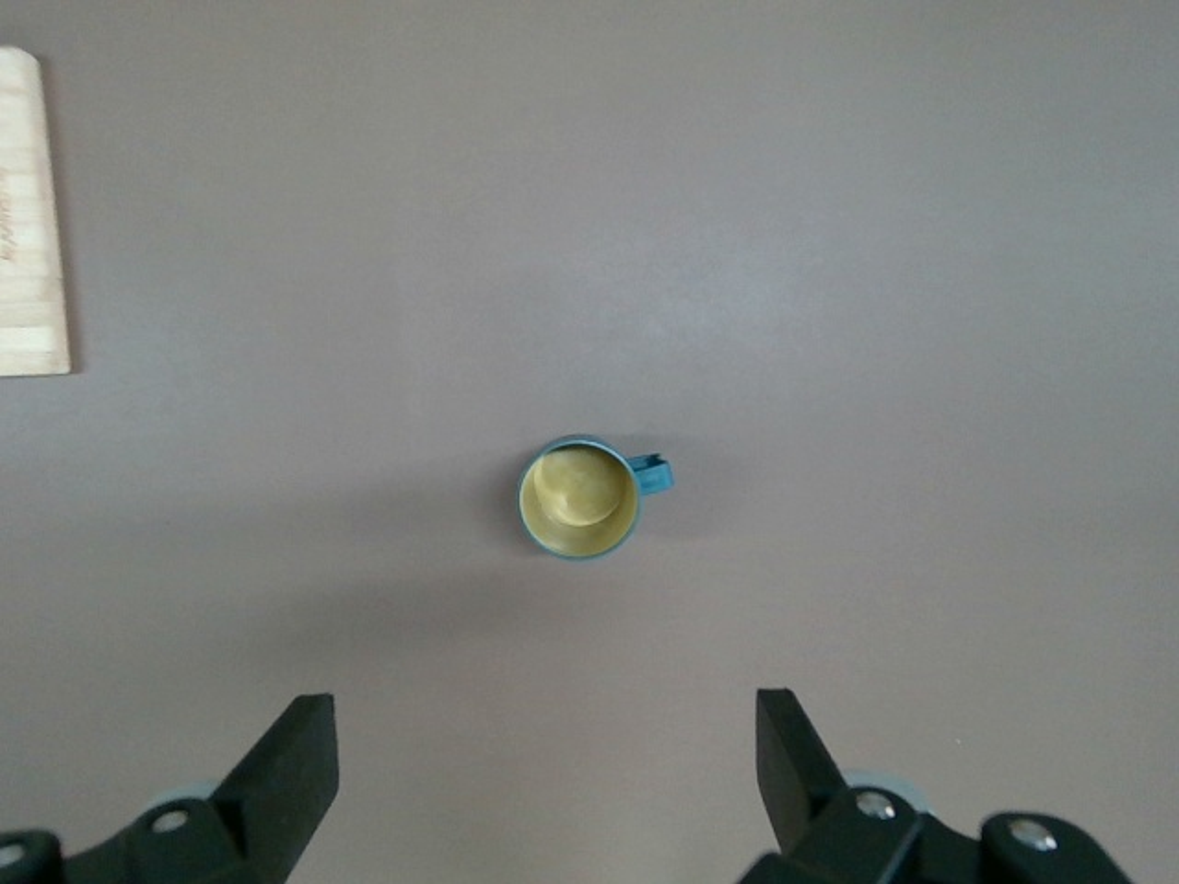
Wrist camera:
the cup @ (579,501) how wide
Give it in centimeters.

Around 9.2 cm.

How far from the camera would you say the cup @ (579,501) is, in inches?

Around 21.9 in.

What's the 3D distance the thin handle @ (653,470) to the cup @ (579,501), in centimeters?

Around 6.4 cm.

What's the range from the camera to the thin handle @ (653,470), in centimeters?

Around 53.7 cm.

